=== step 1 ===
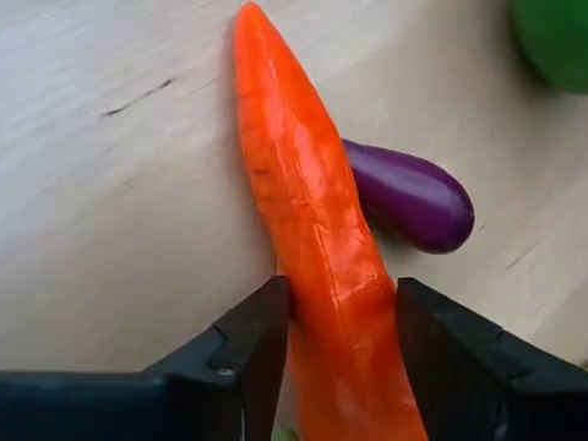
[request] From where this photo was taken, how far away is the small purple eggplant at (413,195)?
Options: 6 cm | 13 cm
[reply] 13 cm
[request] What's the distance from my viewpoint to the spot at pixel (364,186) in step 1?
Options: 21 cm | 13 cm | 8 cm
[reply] 13 cm
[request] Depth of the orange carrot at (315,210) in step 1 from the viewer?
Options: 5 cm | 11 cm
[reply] 11 cm
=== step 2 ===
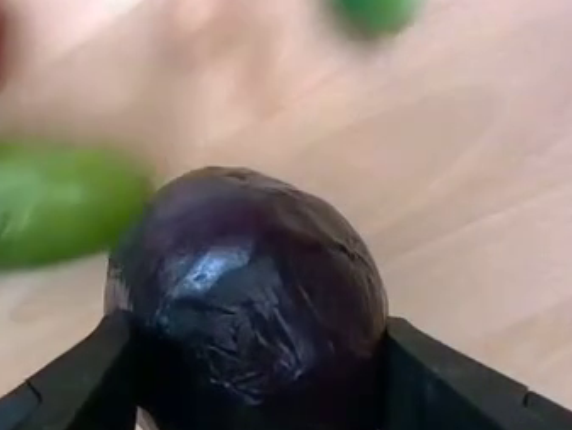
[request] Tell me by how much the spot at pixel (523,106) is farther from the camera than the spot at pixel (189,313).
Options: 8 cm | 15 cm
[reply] 8 cm
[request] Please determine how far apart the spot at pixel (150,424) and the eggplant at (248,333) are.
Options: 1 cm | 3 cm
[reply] 3 cm
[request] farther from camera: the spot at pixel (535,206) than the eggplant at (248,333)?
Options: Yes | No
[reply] Yes
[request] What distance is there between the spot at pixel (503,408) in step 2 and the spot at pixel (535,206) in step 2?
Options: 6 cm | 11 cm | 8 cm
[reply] 11 cm
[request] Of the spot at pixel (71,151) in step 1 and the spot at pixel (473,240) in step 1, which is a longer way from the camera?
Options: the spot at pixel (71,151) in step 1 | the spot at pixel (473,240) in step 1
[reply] the spot at pixel (473,240) in step 1
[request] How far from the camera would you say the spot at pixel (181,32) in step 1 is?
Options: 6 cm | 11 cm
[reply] 11 cm
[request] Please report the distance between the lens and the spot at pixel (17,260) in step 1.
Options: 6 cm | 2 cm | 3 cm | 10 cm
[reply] 10 cm
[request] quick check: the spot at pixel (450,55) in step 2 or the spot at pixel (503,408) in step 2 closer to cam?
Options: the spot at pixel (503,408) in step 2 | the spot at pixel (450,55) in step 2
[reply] the spot at pixel (503,408) in step 2
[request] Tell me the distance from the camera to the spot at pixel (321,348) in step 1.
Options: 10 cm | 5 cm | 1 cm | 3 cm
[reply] 10 cm
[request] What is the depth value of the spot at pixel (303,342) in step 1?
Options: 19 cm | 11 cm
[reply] 11 cm
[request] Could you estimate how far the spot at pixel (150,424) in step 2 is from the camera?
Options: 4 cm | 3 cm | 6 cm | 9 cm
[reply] 9 cm
